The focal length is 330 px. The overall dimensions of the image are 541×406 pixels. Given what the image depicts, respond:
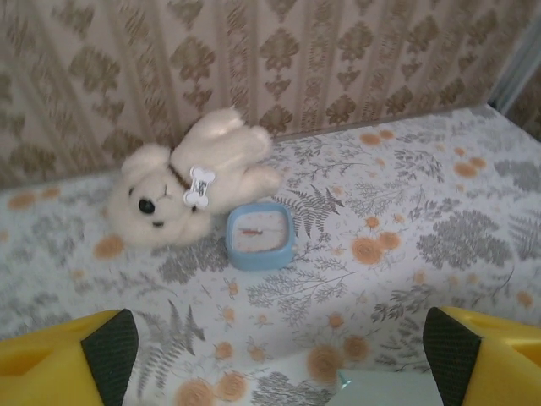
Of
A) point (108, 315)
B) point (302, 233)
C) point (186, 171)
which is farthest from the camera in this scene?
point (302, 233)

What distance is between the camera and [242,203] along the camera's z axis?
48.0 centimetres

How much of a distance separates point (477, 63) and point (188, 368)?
79.8cm

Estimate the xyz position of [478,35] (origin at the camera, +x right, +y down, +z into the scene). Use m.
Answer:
(0.410, -0.336, 0.650)

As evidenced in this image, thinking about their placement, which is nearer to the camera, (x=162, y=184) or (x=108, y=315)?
(x=108, y=315)

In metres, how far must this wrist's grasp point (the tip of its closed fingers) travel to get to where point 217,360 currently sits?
0.32

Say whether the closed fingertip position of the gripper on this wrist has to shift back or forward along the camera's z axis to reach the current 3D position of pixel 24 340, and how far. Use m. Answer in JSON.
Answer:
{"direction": "back", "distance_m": 0.021}

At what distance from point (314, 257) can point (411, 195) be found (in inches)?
8.44

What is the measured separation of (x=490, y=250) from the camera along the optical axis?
48.7cm

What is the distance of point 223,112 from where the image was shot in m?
0.47

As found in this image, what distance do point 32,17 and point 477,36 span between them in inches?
29.76

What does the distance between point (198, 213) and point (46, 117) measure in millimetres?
287

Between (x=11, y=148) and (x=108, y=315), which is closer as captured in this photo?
(x=108, y=315)

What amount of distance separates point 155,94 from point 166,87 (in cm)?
2.1

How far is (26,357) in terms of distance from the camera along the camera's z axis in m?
0.07

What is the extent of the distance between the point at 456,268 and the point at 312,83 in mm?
393

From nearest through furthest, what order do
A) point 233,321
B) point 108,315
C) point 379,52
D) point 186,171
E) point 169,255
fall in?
point 108,315 < point 233,321 < point 186,171 < point 169,255 < point 379,52

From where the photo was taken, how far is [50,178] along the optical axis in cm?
56.3

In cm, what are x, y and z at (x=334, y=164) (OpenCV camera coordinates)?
(11.1, -7.1, 59.9)

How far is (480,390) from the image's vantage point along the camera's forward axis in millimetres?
69

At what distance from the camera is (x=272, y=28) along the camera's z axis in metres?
0.51

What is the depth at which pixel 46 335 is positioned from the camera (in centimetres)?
7.5

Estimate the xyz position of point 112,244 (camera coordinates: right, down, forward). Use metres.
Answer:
(-0.230, 0.058, 0.466)

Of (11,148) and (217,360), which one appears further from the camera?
(11,148)

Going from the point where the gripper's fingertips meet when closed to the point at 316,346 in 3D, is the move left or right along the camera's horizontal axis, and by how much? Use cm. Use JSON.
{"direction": "right", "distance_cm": 4.9}

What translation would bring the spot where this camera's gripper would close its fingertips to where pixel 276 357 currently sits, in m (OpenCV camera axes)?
(0.002, 0.142, 0.283)

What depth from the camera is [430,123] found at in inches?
27.52
